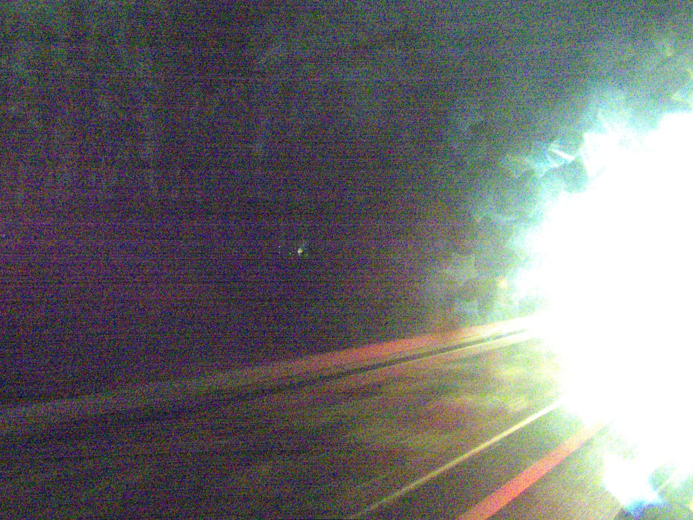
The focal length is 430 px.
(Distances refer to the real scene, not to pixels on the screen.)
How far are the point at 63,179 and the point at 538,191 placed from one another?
51281 mm

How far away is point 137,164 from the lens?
56.1m

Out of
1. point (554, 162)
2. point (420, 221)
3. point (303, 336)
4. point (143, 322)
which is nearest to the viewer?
point (143, 322)

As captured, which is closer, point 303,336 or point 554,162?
point 303,336

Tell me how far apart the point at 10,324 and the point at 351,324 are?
5567 mm

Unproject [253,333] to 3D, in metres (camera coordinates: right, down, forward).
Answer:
(-3.35, 2.56, 15.33)

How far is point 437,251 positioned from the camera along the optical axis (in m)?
10.1

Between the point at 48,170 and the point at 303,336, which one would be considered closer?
the point at 48,170

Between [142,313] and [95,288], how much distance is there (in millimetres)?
734

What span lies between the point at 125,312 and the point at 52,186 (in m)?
8.37

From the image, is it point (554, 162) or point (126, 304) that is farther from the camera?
point (554, 162)

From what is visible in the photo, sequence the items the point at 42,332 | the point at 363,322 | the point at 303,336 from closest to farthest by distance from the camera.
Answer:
the point at 42,332
the point at 363,322
the point at 303,336

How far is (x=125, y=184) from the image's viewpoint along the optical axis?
52200 millimetres

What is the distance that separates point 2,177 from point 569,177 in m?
57.4

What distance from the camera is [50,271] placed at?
5329 mm

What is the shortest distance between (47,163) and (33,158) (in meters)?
0.38

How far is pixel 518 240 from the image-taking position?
11.9 meters

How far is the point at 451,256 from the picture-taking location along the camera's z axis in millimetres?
8997

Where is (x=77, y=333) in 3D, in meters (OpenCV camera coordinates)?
(-3.74, 0.98, 5.80)

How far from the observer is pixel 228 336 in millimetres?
17180

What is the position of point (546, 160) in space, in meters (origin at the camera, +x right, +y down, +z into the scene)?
(19.61, -9.43, 43.21)

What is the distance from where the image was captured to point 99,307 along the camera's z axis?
5.66 meters

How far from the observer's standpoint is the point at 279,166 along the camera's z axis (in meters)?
14.7
